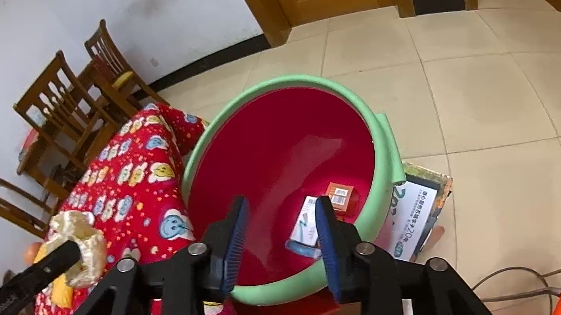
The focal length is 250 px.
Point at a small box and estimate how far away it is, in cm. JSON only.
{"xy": [343, 196], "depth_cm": 38.6}
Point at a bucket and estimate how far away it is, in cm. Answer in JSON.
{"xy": [292, 135], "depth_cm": 34.8}
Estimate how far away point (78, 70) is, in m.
2.05
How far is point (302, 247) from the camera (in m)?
0.40
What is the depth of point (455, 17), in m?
1.02
